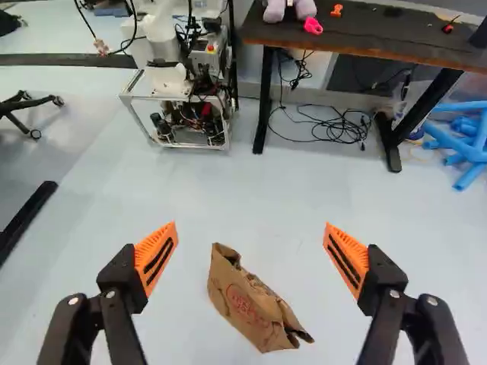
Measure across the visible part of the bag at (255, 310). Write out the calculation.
Real span ≈ 32.3 cm
Edges: (210, 264), (292, 348)
Apparent span = √((292 − 210)² + (348 − 264)²) = 117 px
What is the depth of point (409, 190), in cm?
103.9
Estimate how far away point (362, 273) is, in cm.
11.8
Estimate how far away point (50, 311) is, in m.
0.718
